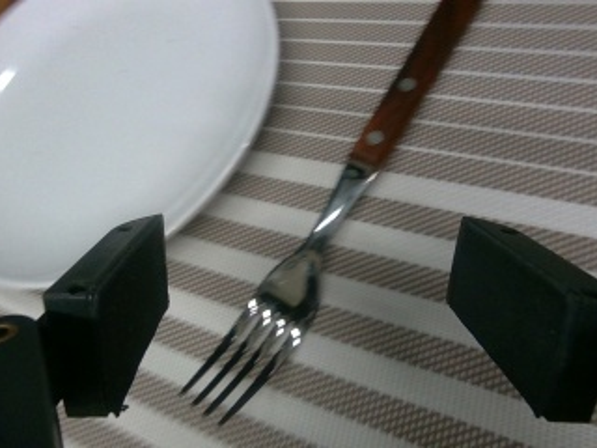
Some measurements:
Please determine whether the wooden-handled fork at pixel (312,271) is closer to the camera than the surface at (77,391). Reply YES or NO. NO
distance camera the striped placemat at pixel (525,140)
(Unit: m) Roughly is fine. About 0.15 m from the camera.
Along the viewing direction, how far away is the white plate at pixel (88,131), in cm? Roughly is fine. Somewhere near 20 cm.
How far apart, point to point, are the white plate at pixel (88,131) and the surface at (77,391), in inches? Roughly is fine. 7 in or so.
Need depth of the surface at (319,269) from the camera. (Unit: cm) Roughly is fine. Close to 15 cm.
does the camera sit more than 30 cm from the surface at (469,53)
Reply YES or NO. NO
